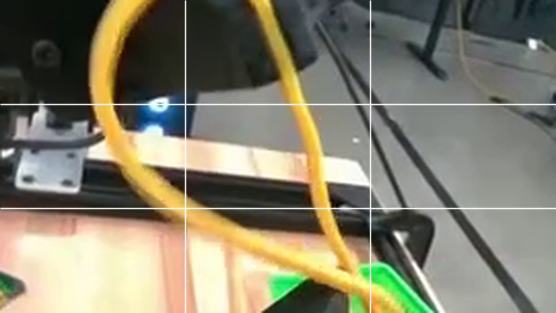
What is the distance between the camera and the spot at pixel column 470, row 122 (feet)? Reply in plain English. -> About 12.8 feet from the camera.
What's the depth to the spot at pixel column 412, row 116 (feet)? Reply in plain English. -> I'd estimate 12.3 feet.
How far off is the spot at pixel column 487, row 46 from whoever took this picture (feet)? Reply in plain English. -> Roughly 17.6 feet from the viewpoint.
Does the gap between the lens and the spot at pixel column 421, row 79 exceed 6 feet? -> yes
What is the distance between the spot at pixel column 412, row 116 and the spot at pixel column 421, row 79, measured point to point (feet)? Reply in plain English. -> Estimated: 2.8 feet.
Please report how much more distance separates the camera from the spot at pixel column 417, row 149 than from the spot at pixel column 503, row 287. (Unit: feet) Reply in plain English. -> The gap is 3.3 feet.
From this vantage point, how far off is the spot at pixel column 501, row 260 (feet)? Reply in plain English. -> The camera is 8.0 feet from the spot at pixel column 501, row 260.
